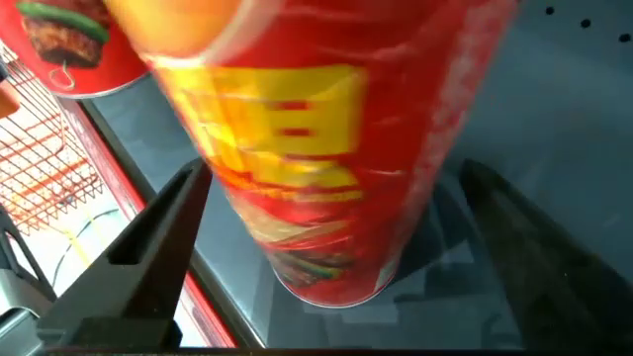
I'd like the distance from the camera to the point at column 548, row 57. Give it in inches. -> It's about 9.4 inches away.
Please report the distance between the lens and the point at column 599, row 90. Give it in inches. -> 8.7 inches.
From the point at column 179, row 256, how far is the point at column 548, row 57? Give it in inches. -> The distance is about 11.0 inches.
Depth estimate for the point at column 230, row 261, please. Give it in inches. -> Approximately 7.0 inches.
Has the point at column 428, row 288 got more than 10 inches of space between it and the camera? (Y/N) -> N
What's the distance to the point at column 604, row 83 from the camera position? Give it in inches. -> That's 8.7 inches.
